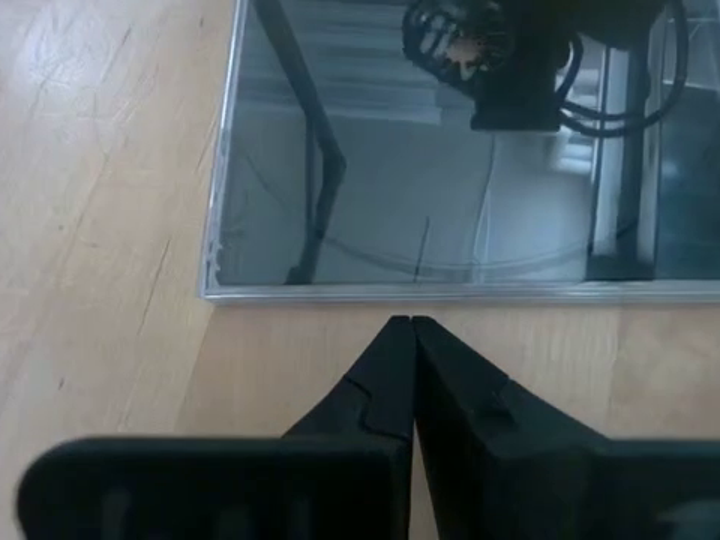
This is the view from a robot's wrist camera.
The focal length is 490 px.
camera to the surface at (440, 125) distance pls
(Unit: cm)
12.1
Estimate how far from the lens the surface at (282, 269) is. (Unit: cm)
11.6
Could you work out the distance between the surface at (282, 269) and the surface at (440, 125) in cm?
5.3
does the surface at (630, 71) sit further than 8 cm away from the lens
yep
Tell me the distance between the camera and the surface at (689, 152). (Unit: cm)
11.1
